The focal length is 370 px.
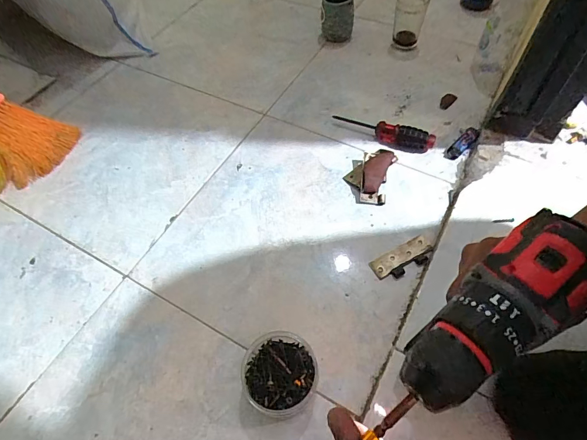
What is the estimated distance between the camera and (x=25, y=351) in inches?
20.13

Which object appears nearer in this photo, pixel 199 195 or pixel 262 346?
pixel 262 346

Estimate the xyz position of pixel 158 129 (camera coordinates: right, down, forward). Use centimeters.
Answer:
(-27.4, -18.4, 74.7)

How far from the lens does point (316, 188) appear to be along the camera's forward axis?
2.078 ft

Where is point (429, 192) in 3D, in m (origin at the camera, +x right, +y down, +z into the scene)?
(0.231, -0.047, 0.626)

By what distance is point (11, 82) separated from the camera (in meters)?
0.801

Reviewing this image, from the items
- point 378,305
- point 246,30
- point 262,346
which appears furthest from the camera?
point 246,30

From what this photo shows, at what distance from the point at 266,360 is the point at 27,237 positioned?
1.506 feet

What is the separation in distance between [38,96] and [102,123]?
188 mm

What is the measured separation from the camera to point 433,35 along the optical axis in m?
0.849

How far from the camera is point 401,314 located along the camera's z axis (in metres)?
0.511

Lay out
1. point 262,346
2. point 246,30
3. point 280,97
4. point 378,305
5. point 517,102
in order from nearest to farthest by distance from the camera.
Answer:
point 262,346 → point 378,305 → point 517,102 → point 280,97 → point 246,30

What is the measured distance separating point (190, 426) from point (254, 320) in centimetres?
14.7

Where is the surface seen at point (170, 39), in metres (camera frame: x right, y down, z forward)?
(-0.305, -0.448, 0.915)

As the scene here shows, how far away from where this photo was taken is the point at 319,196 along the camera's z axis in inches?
24.67

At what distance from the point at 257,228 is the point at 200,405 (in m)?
0.265

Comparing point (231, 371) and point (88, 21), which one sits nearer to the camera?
point (231, 371)

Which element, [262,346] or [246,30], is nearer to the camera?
[262,346]

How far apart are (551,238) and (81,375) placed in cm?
54.6

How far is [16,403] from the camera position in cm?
47.5

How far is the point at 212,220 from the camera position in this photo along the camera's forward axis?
0.611 meters

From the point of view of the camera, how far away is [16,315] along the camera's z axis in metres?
0.540

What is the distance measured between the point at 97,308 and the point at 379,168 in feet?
1.611
